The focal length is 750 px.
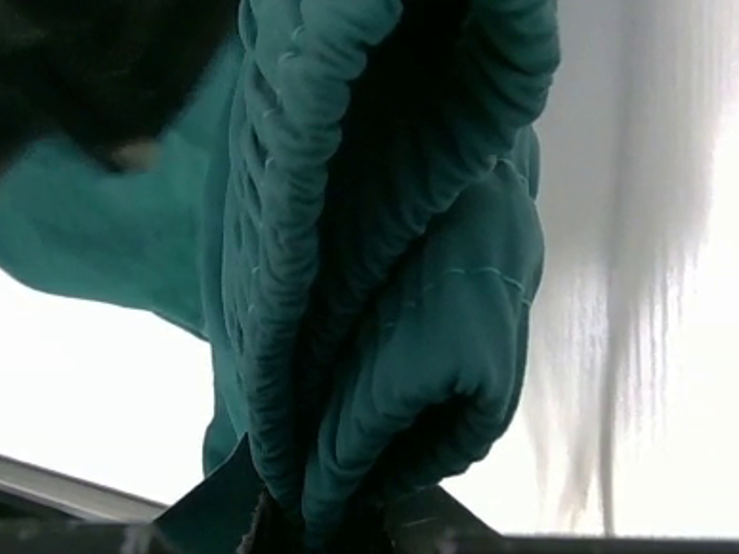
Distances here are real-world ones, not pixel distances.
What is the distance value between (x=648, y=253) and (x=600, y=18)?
0.292 feet

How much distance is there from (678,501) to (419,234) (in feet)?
0.934

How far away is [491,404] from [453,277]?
0.66 inches

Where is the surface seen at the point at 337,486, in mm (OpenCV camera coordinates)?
(-4, 27, 91)

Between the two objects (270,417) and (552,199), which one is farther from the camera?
(552,199)

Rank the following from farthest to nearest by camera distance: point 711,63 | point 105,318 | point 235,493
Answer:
point 105,318
point 711,63
point 235,493

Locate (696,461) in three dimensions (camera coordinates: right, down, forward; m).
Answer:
(0.139, 0.079, 0.313)

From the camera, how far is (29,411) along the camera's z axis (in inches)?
20.90

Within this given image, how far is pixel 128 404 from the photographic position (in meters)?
0.473

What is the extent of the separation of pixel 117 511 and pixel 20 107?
37.8 centimetres

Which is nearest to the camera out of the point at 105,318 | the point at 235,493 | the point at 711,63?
the point at 235,493

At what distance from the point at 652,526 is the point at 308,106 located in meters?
0.318

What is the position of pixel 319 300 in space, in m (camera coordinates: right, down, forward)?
(-0.007, 0.003, 0.096)

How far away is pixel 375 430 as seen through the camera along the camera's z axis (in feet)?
0.292

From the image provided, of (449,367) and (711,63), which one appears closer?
(449,367)

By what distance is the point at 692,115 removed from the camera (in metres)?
0.258

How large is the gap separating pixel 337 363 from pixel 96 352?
41.0 cm

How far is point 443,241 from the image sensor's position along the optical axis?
0.097 metres

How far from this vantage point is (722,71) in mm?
249

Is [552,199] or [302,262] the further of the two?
[552,199]

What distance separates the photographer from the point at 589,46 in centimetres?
26.1

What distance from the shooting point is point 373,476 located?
0.091 m

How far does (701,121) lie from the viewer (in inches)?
10.15
